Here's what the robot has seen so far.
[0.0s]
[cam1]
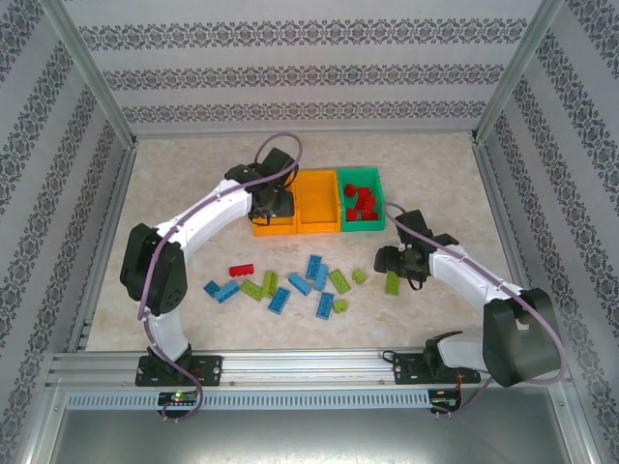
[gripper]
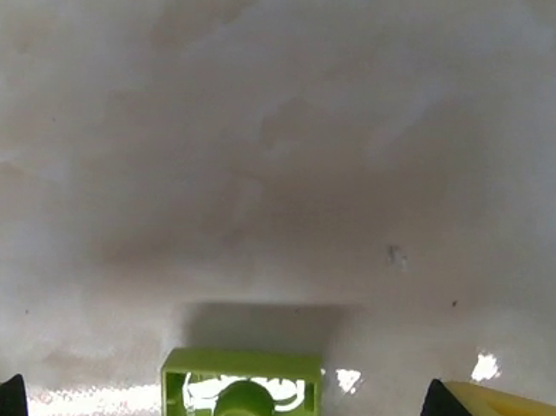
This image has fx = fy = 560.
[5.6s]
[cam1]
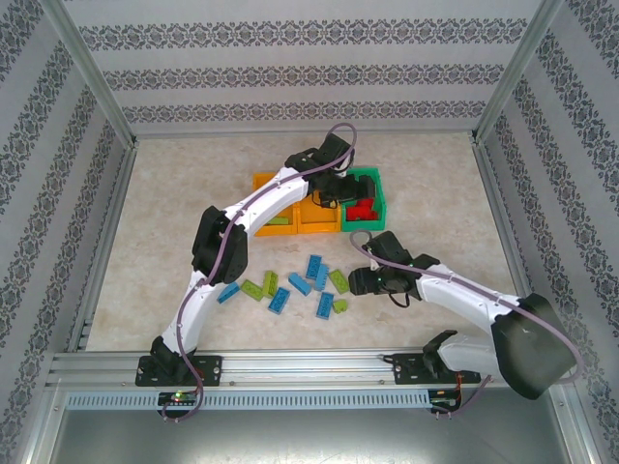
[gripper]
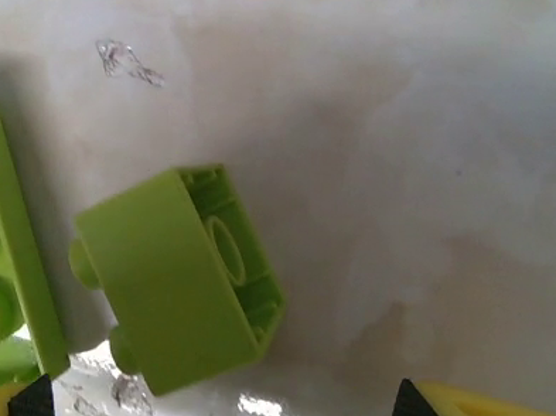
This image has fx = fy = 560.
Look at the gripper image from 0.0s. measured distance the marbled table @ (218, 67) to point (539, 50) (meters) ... 0.061
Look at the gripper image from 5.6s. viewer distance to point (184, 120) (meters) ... 0.112
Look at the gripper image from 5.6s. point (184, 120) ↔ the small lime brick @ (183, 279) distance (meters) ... 0.041
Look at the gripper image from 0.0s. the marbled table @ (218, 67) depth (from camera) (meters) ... 0.112
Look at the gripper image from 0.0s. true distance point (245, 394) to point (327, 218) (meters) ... 0.039
